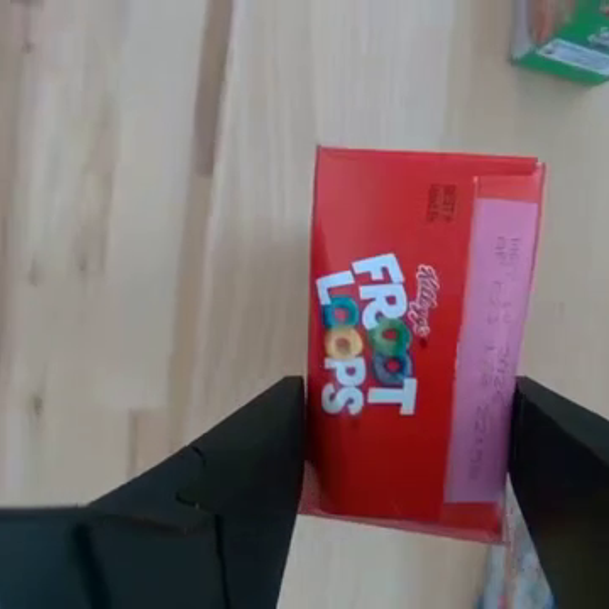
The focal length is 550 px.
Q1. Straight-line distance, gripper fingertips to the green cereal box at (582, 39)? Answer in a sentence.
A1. The fingertips are 17 cm from the green cereal box at (582, 39).

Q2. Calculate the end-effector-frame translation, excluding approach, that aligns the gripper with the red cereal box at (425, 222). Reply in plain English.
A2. Needs 0 cm right and 4 cm up to point at the red cereal box at (425, 222).

